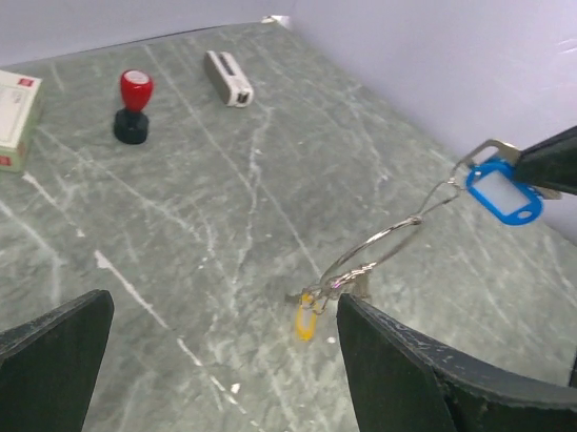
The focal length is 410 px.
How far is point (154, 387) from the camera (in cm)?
32.2
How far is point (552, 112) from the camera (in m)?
0.63
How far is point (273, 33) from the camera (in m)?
0.77
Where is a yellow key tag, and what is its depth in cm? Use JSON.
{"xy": [306, 317], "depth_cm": 40.4}
